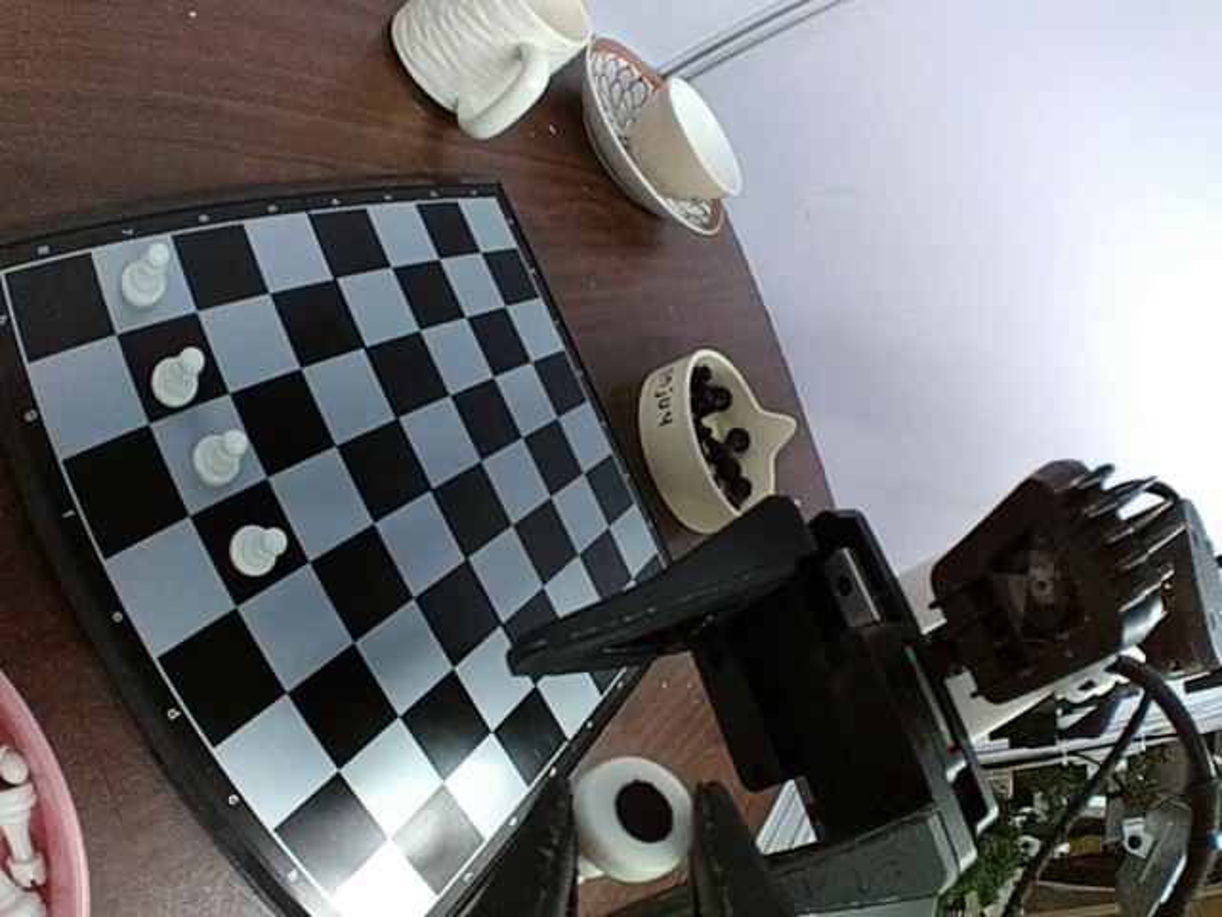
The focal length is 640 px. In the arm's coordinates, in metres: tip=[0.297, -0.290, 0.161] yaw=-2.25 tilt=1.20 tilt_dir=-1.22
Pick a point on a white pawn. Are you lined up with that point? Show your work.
White pawn: pixel (142, 281)
Where the gripper would land, going straight down: (635, 809)
Offset right in the picture ≈ -0.095 m
Offset up in the picture ≈ 0.130 m
Picture right, in the arm's axes = (cos(yaw), sin(yaw)) = (cos(-2.25), sin(-2.25)) = (-0.628, -0.778)
Picture up, in the arm's axes = (-sin(yaw), cos(yaw)) = (0.778, -0.628)
Move = offset right * picture right + offset up * picture up = -0.095 * (-0.628, -0.778) + 0.130 * (0.778, -0.628) = (0.161, -0.008) m
Goal = tip + move = (0.297, -0.290) + (0.161, -0.008) = (0.458, -0.298) m
Length of the move = sqrt(0.161^2 + (-0.008)^2) = 0.161 m
Lined up (within 0.02 m)? 0.161 >= 0.02, so no
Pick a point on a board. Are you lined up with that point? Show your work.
Board: pixel (329, 702)
Where the gripper would land, going straight down: (635, 809)
Offset right in the picture ≈ 0.012 m, after correcting for the viewing angle (in raw pixels, the point is left of the landing spot)
Offset up in the picture ≈ 0.026 m
Picture right, in the arm's axes = (cos(yaw), sin(yaw)) = (cos(-2.25), sin(-2.25)) = (-0.628, -0.778)
Picture up, in the arm's axes = (-sin(yaw), cos(yaw)) = (0.778, -0.628)
Move = offset right * picture right + offset up * picture up = 0.012 * (-0.628, -0.778) + 0.026 * (0.778, -0.628) = (0.013, -0.026) m
Goal = tip + move = (0.297, -0.290) + (0.013, -0.026) = (0.310, -0.316) m
Length of the move = sqrt(0.013^2 + (-0.026)^2) = 0.029 m
Lined up (within 0.02 m)? 0.029 >= 0.02, so no
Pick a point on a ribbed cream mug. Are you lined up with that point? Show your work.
Ribbed cream mug: pixel (485, 58)
Where the gripper would land, going straight down: (635, 809)
Offset right in the picture ≈ -0.016 m
Offset up in the picture ≈ 0.351 m
Picture right, in the arm's axes = (cos(yaw), sin(yaw)) = (cos(-2.25), sin(-2.25)) = (-0.628, -0.778)
Picture up, in the arm's axes = (-sin(yaw), cos(yaw)) = (0.778, -0.628)
Move = offset right * picture right + offset up * picture up = -0.016 * (-0.628, -0.778) + 0.351 * (0.778, -0.628) = (0.283, -0.208) m
Goal = tip + move = (0.297, -0.290) + (0.283, -0.208) = (0.580, -0.498) m
Length of the move = sqrt(0.283^2 + (-0.208)^2) = 0.351 m
Lined up (within 0.02 m)? 0.351 >= 0.02, so no
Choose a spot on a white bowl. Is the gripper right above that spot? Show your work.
White bowl: pixel (676, 463)
Where the gripper would land, going straight down: (635, 809)
Offset right in the picture ≈ 0.210 m
Offset up in the picture ≈ 0.204 m
Picture right, in the arm's axes = (cos(yaw), sin(yaw)) = (cos(-2.25), sin(-2.25)) = (-0.628, -0.778)
Picture up, in the arm's axes = (-sin(yaw), cos(yaw)) = (0.778, -0.628)
Move = offset right * picture right + offset up * picture up = 0.210 * (-0.628, -0.778) + 0.204 * (0.778, -0.628) = (0.027, -0.291) m
Goal = tip + move = (0.297, -0.290) + (0.027, -0.291) = (0.324, -0.581) m
Length of the move = sqrt(0.027^2 + (-0.291)^2) = 0.292 m
Lined up (within 0.02 m)? 0.292 >= 0.02, so no
